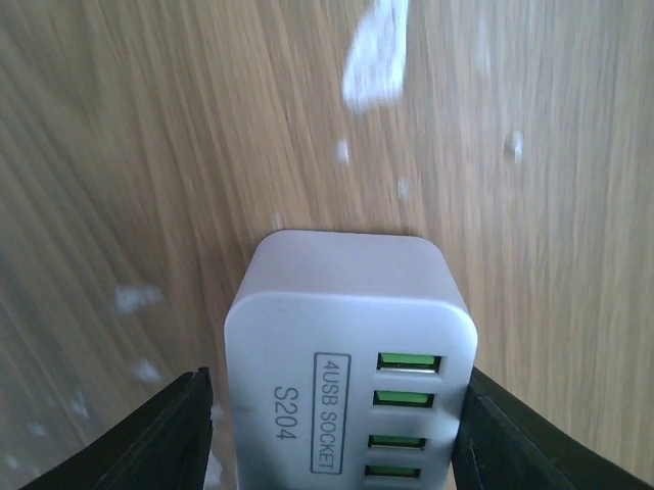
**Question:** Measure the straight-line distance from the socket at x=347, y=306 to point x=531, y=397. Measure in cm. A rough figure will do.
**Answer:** 9 centimetres.

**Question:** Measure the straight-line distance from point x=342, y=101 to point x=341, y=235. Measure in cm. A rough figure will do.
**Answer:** 3 centimetres.

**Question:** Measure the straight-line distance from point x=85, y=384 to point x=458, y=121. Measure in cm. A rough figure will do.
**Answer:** 13 centimetres.

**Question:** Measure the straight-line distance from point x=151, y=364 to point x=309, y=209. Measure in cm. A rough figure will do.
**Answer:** 7 centimetres.

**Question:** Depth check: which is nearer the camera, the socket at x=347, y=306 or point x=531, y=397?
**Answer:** The socket at x=347, y=306.

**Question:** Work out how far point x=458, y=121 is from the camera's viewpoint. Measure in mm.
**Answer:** 92 millimetres.

